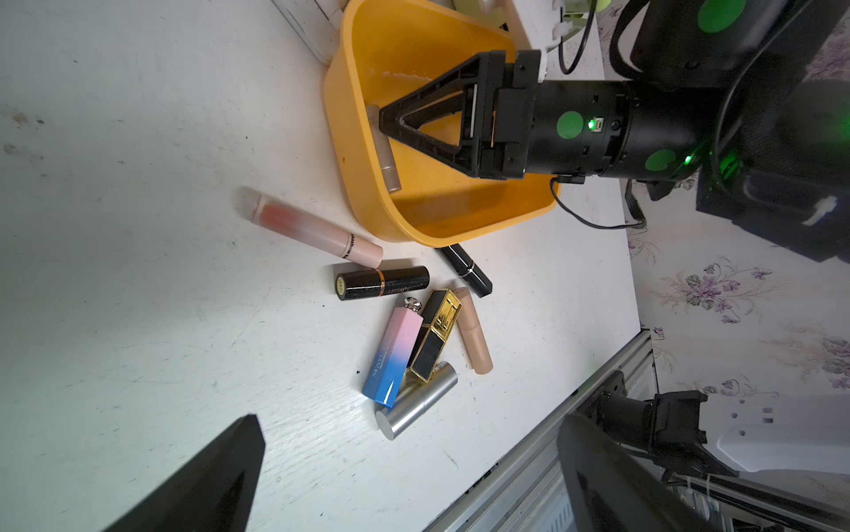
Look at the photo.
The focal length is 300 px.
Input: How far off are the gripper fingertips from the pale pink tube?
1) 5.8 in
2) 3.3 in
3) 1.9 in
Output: 1
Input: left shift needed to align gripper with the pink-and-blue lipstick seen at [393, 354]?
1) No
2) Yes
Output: 2
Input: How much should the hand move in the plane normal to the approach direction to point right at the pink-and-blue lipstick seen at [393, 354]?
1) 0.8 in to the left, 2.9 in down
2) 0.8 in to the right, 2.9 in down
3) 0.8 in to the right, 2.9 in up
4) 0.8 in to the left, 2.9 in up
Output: 1
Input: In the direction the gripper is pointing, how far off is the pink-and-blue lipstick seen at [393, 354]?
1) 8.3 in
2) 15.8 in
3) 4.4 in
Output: 3
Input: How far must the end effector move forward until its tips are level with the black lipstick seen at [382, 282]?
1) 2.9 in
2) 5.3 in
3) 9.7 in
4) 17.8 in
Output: 2
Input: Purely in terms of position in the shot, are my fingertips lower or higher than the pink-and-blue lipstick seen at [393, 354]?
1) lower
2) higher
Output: 1
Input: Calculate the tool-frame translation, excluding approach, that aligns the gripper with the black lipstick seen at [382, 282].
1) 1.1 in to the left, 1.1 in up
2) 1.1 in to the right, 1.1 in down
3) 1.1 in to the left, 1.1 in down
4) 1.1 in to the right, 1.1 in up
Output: 3
